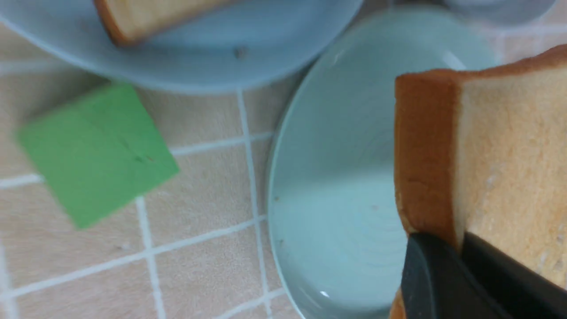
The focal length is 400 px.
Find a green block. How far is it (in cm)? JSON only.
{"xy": [95, 147], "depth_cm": 12.5}
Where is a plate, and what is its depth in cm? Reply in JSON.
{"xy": [337, 236], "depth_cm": 22.3}
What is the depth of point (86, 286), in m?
0.16
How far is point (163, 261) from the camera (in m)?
0.17
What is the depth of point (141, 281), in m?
0.17
